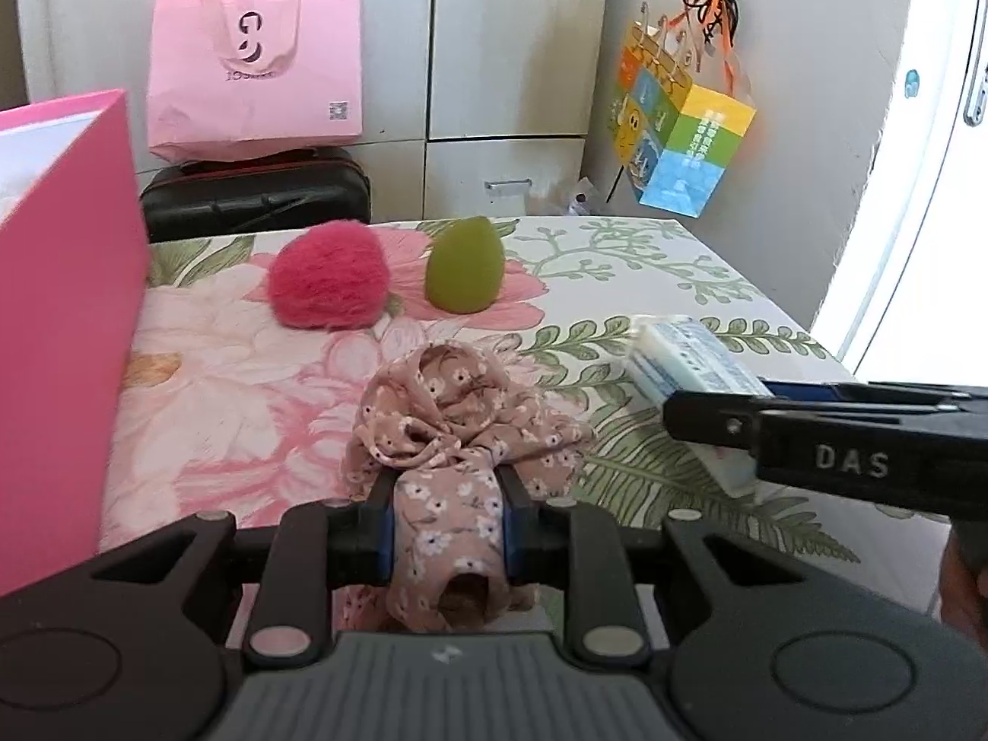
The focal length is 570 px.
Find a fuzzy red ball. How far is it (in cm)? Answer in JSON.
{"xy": [327, 281], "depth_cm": 26.1}
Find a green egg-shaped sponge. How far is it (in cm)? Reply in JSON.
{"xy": [464, 262], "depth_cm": 28.3}
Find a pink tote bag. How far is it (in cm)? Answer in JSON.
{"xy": [255, 72], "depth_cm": 70.9}
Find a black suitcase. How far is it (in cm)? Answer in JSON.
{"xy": [258, 194], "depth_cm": 73.9}
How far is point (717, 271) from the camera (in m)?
0.363
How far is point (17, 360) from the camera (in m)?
0.124
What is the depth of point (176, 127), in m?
0.696
